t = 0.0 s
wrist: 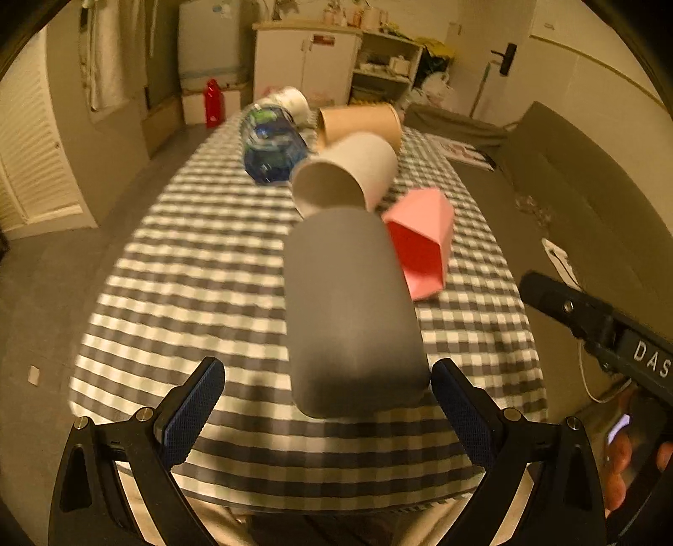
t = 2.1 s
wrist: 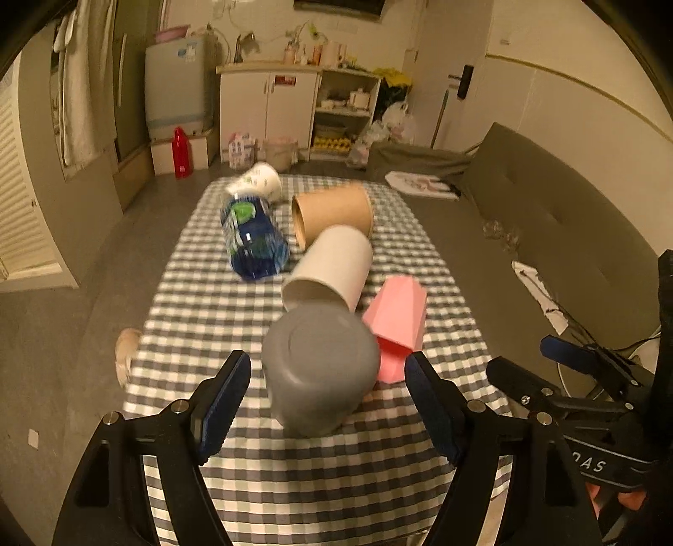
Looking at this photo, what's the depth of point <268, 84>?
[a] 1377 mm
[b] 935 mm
[a] 1377 mm

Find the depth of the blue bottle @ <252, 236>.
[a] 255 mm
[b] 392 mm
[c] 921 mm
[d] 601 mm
[a] 255 mm

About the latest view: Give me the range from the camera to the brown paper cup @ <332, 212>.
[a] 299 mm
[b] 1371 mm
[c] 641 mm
[a] 299 mm

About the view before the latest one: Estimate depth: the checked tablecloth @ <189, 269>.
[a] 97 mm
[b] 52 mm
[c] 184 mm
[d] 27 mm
[c] 184 mm

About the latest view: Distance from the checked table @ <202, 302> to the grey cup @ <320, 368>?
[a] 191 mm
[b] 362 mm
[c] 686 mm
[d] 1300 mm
[a] 191 mm

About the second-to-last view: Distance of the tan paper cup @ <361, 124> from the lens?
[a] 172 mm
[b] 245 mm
[b] 245 mm

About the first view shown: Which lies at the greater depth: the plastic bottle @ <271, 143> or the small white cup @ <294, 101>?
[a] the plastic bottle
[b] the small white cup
[b] the small white cup

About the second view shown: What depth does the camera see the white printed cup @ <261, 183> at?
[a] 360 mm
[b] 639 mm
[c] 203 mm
[a] 360 mm

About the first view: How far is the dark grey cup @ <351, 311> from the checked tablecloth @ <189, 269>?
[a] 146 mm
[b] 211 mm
[a] 146 mm

